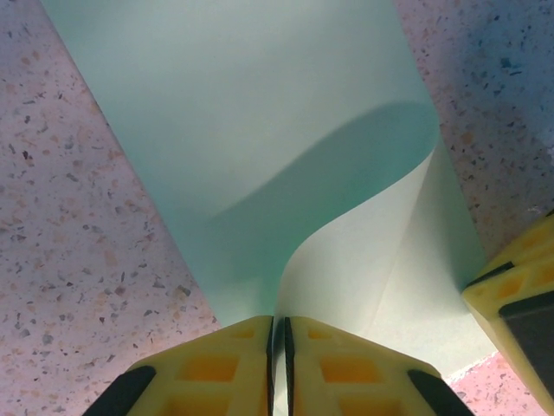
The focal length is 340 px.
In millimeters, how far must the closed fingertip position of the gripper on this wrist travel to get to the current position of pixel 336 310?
28

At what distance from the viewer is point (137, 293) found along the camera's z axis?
0.111 metres

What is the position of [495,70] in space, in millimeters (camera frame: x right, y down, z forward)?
(73, -46, 112)

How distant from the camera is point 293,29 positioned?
10.4 cm

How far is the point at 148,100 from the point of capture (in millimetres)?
102

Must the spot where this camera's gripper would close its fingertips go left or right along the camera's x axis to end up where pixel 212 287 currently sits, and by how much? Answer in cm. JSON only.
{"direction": "left", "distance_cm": 2.3}

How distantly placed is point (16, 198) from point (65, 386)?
6.5cm

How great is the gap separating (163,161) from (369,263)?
76 mm

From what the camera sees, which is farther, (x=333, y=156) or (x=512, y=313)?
(x=333, y=156)

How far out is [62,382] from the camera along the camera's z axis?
113mm

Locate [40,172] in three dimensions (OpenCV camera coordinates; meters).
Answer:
(-0.073, -0.011, 0.102)

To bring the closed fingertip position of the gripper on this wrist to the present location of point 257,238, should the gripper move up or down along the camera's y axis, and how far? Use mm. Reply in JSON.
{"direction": "up", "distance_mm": 24}

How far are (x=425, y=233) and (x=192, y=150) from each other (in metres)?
0.084

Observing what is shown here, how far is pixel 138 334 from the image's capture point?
11.4cm

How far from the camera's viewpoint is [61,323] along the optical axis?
0.110m

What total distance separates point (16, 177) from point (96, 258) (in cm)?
3.4

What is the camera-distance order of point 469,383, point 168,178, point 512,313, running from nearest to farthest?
point 512,313 < point 168,178 < point 469,383

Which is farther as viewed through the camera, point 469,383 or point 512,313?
point 469,383

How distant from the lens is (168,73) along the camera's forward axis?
0.102 meters

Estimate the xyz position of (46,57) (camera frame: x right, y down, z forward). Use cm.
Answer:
(-6.8, -4.4, 9.8)

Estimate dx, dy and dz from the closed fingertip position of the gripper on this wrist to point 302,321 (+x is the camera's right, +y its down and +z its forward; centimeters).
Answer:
(0.5, -0.6, -1.0)

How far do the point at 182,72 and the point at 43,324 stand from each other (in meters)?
0.093

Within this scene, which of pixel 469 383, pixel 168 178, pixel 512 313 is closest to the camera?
pixel 512 313

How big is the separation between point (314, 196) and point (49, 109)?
8.5cm

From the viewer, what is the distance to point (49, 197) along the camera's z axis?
10.4 centimetres

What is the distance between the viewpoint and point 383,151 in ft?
0.368

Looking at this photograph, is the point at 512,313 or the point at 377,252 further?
the point at 377,252
